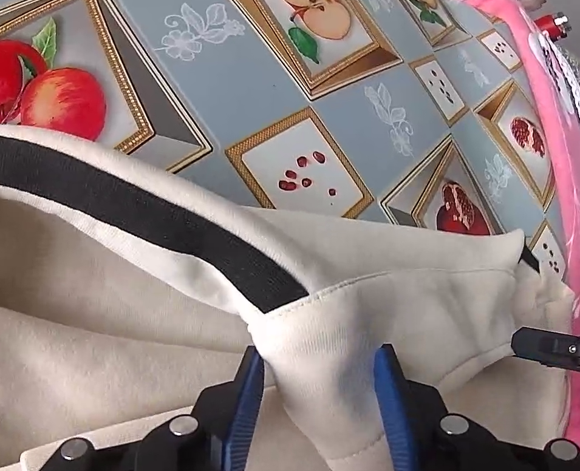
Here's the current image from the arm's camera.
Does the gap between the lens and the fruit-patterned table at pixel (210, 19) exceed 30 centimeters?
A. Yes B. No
B. No
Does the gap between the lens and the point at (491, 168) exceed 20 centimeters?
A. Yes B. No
A. Yes
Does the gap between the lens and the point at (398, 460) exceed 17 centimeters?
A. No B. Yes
A. No
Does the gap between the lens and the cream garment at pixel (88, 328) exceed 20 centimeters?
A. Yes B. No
B. No
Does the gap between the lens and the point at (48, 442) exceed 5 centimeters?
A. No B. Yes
B. Yes
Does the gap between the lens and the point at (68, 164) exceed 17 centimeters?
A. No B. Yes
A. No
